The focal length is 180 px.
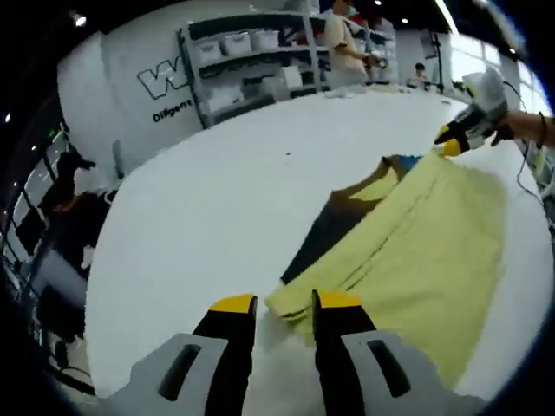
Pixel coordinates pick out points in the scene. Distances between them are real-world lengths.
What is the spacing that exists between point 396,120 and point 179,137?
2373mm

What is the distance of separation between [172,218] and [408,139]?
49.0cm

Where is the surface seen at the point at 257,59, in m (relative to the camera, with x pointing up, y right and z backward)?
(2.148, -0.351, -2.016)

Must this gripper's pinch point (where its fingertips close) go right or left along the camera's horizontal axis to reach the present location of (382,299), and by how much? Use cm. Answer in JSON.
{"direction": "right", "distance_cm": 8.1}

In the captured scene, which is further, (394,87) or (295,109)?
(394,87)

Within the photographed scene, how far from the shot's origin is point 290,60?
2.24 metres

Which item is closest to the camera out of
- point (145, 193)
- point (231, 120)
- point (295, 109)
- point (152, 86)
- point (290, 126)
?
point (145, 193)

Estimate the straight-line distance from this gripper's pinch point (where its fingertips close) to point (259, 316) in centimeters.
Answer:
4.2

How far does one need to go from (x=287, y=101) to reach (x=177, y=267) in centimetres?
92.6

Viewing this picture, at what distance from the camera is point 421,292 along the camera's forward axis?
4.23 inches

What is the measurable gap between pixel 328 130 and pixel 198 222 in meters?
0.35

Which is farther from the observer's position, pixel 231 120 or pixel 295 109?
pixel 231 120

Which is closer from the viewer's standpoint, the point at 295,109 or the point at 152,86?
the point at 295,109

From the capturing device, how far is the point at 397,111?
0.50m

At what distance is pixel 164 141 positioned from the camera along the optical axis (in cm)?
189.1

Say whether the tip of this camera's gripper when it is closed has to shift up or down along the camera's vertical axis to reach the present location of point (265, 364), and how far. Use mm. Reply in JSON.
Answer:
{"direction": "down", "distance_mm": 66}

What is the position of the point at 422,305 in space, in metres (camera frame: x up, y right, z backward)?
(-0.078, 0.113, -0.099)

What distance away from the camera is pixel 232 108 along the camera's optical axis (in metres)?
1.67

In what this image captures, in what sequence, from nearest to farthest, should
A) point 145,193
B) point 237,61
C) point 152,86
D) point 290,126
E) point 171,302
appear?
1. point 171,302
2. point 145,193
3. point 290,126
4. point 152,86
5. point 237,61

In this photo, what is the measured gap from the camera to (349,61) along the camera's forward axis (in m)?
1.03

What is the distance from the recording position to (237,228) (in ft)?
0.71

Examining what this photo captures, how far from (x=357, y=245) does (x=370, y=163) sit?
0.570 feet

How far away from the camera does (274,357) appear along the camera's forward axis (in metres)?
0.10

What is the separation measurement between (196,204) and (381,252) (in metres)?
0.27

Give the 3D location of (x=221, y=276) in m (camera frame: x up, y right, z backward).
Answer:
(-0.068, -0.060, -0.169)

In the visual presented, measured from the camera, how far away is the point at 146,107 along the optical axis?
1550mm

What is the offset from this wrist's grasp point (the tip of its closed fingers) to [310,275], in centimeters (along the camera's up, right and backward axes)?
(-0.2, 2.5, -1.2)
